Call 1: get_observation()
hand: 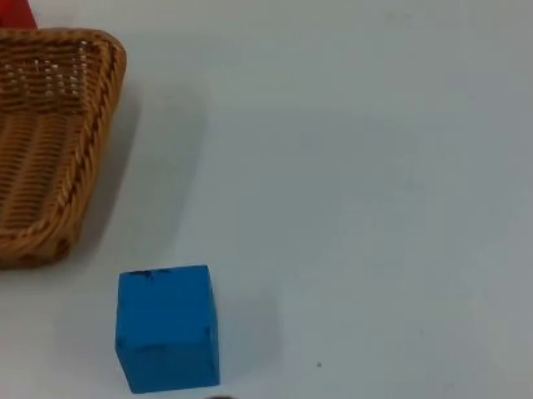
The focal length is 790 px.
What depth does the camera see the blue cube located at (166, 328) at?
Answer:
Maybe 15.8 inches.
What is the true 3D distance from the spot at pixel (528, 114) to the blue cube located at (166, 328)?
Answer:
That's roughly 12.4 inches.
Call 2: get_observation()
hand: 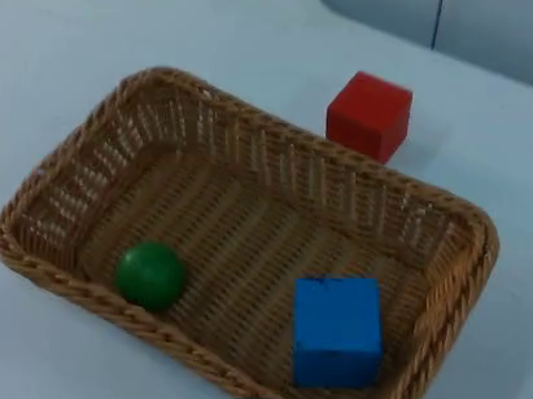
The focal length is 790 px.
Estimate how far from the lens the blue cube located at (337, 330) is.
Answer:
17.8 inches or so.
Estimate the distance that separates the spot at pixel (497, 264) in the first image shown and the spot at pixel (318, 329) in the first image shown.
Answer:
I'd say 4.6 inches.
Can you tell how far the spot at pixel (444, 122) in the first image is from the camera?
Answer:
Somewhere near 22.4 inches.
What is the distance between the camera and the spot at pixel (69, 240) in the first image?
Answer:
Close to 18.7 inches.
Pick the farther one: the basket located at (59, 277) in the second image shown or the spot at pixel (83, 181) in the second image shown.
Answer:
The spot at pixel (83, 181) in the second image shown sits farther back.
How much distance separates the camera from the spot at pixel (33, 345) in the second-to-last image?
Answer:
About 18.1 inches.
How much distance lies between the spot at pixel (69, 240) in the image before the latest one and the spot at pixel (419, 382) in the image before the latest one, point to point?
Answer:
Roughly 8.7 inches in a straight line.
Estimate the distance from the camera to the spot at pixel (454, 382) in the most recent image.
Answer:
About 19.6 inches from the camera.
